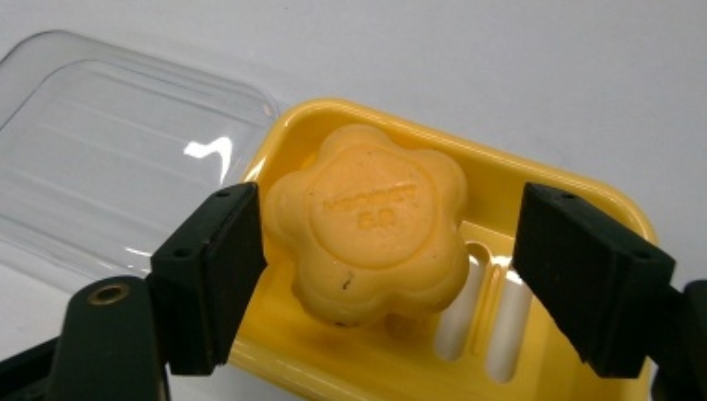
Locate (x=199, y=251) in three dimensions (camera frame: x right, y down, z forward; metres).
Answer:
(-0.026, 0.009, 0.068)

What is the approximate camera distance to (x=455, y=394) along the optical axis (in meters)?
0.128

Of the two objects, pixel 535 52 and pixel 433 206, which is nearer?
pixel 433 206

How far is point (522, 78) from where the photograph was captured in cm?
19.2

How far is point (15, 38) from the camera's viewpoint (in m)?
0.209

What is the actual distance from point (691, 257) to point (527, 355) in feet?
0.267

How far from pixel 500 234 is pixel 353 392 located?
7.9 centimetres

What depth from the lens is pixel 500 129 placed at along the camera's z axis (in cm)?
18.0

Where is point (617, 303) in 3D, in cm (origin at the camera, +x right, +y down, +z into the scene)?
(4.5, 1.8, 6.9)

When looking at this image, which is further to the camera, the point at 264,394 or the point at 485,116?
the point at 485,116

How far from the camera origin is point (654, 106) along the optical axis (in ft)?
0.603

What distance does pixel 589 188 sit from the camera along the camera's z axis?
12.8cm

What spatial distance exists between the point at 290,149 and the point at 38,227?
113 mm

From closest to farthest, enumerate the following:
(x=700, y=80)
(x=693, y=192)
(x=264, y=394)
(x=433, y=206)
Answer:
(x=433, y=206) < (x=264, y=394) < (x=693, y=192) < (x=700, y=80)

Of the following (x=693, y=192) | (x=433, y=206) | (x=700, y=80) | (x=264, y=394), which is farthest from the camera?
(x=700, y=80)

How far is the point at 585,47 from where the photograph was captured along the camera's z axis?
7.85 inches

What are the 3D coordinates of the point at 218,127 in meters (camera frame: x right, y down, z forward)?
(-0.062, -0.033, 0.183)

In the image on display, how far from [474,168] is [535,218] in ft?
0.156

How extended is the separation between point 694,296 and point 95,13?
272mm

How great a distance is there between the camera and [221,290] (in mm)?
73

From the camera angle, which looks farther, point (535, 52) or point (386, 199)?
point (535, 52)

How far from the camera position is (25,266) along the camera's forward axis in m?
0.158
